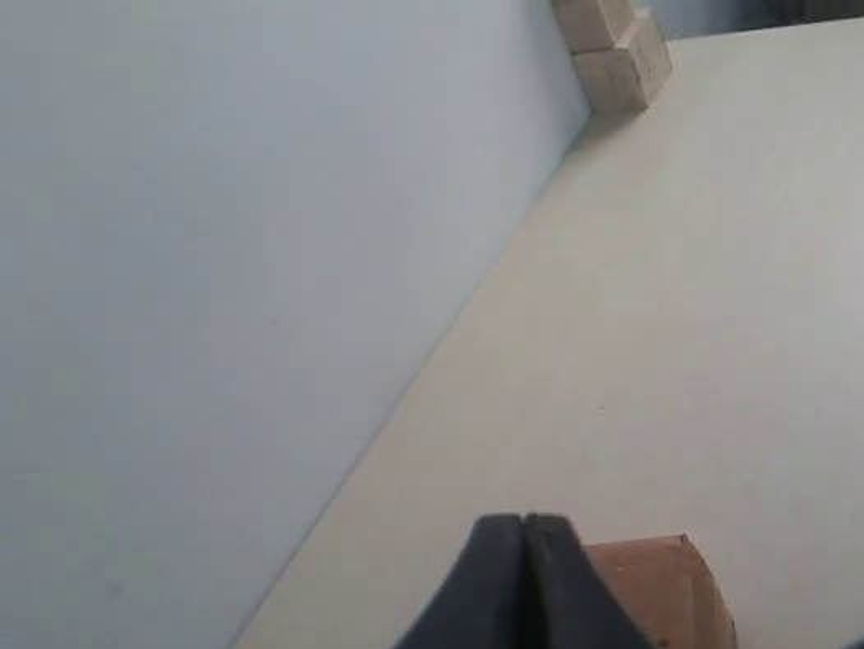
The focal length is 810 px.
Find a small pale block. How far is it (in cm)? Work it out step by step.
Pixel: (621, 78)
Endpoints: (583, 86), (666, 48)
Apparent size = sqrt((666 - 583)**2 + (86 - 48)**2) = 91 px
Real size ~ 11.1 cm
Distance = focal length * real size / apparent size = 810 * 11.1 / 91 = 98.8 cm
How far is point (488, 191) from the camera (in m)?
0.894
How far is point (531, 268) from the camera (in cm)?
87.0
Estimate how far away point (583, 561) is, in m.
0.102
